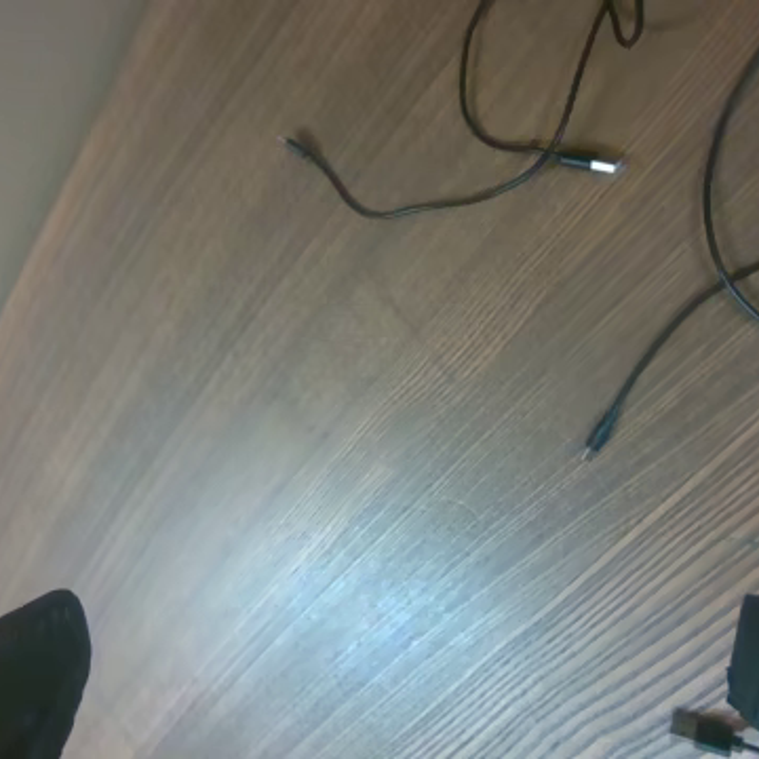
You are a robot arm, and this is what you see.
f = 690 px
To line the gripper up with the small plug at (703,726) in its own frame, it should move 14 cm right and 24 cm down.
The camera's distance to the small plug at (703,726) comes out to 35 cm.
